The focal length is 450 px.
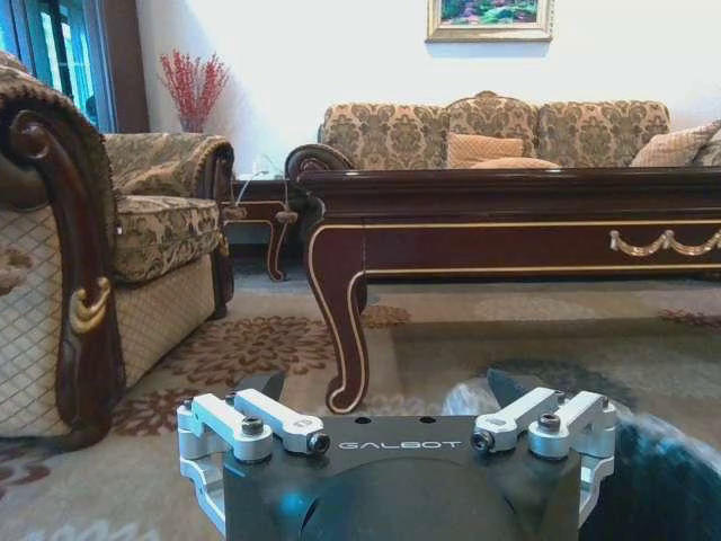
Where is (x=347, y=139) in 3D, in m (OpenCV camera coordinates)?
(-0.089, -0.809, 2.613)

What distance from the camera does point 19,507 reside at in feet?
2.27

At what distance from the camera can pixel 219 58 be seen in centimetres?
281.8

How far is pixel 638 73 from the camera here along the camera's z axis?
9.307 ft

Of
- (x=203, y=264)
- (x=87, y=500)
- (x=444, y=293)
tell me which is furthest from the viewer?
(x=444, y=293)

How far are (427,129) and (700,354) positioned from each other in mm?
1845

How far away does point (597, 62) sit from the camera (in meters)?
2.82

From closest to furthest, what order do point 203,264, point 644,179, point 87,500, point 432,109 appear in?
point 87,500 → point 644,179 → point 203,264 → point 432,109

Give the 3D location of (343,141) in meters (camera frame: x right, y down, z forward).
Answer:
(-0.116, -0.795, 2.612)

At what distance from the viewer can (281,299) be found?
1.93 m

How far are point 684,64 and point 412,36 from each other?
1.75 metres

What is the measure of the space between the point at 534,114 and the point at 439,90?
24.26 inches

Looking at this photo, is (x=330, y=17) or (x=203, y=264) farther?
(x=330, y=17)

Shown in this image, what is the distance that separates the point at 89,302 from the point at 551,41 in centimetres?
304.0

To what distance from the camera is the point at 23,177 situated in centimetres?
68.6

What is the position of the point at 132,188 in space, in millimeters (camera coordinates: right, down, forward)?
(-739, -282, 1417)

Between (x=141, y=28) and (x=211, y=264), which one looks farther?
(x=141, y=28)

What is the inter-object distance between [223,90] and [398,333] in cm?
220.2

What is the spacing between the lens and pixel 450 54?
281.8 centimetres

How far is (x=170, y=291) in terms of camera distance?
1209 mm

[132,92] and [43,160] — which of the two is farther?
[132,92]

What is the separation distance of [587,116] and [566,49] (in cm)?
55.6

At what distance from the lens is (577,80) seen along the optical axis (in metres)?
2.85
